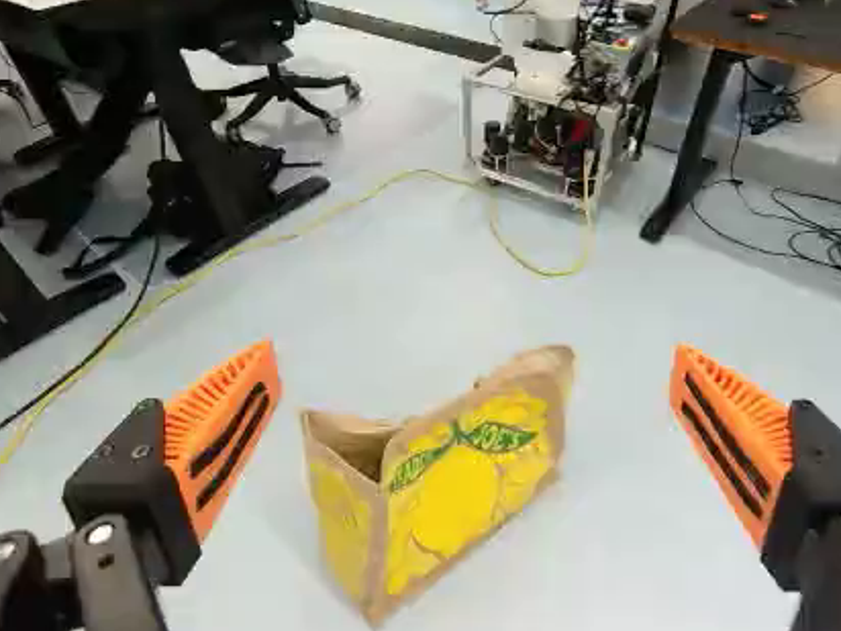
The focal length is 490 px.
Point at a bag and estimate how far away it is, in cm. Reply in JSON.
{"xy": [413, 491], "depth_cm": 78.7}
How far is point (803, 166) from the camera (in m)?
1.68
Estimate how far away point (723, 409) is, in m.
0.14
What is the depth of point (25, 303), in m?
1.16
